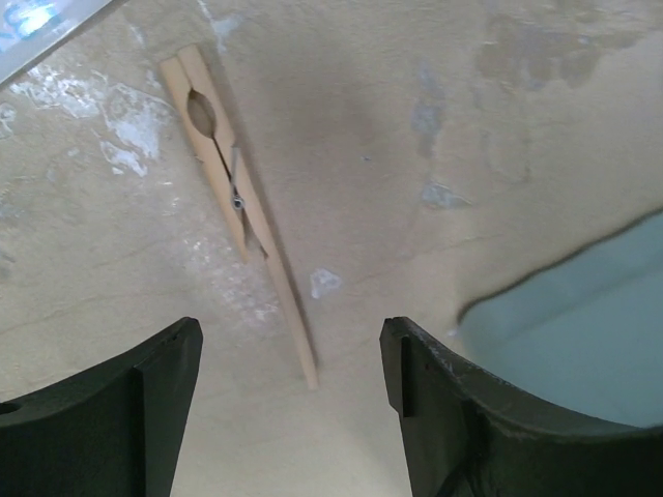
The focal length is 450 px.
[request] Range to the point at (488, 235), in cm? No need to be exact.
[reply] 23cm.
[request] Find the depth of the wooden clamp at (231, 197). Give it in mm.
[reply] 186mm.
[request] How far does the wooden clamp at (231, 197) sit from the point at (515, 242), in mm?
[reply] 148mm.
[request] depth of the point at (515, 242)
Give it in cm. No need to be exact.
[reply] 24cm.
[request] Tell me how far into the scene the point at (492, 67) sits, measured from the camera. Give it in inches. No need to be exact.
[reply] 8in.
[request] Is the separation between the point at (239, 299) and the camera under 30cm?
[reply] Yes.
